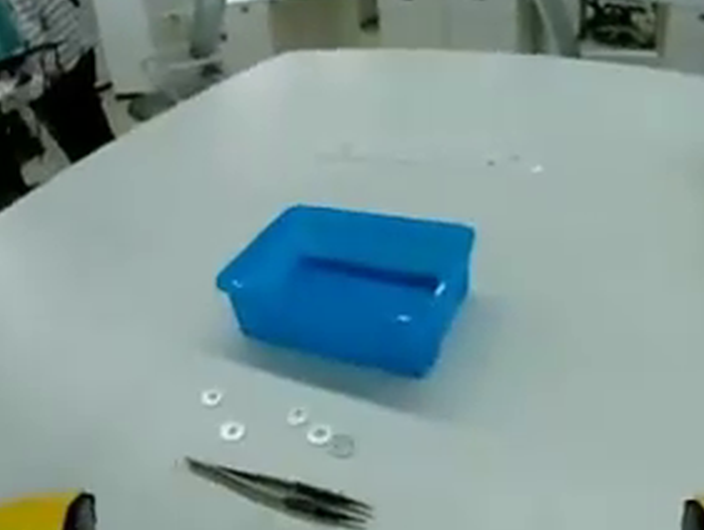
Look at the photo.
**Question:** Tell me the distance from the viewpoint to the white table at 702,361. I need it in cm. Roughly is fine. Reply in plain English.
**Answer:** The white table at 702,361 sits 31 cm from the camera.

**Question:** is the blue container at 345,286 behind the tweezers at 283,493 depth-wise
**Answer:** Yes

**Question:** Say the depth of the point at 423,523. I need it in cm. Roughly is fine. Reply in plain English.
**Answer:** The camera sees the point at 423,523 at a depth of 26 cm.

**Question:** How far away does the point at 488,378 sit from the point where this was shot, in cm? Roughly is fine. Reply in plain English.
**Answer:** The distance between the lens and the point at 488,378 is 34 cm.

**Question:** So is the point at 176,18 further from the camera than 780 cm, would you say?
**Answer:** No

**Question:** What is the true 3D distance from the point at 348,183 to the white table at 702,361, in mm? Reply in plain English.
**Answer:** In the real scene, the point at 348,183 and the white table at 702,361 are separated by 420 mm, point to point.

